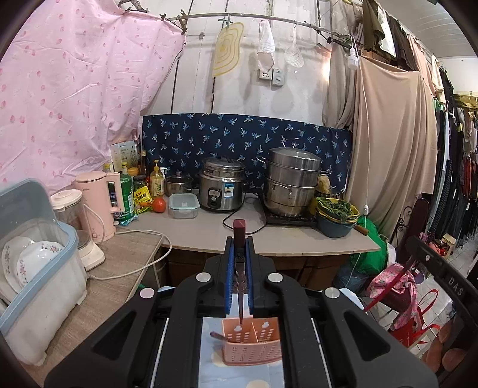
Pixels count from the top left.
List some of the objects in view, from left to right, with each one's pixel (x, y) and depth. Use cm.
pink electric kettle: [93, 185], 48.2 cm
green can: [126, 181], 68.9 cm
red tomato: [159, 204], 87.9 cm
clear plastic container: [183, 205], 85.6 cm
silver rice cooker: [222, 181], 91.0 cm
pink plastic utensil holder: [263, 340], 34.5 cm
stainless steel steamer pot: [291, 174], 83.0 cm
yellow vegetable basket: [323, 211], 83.8 cm

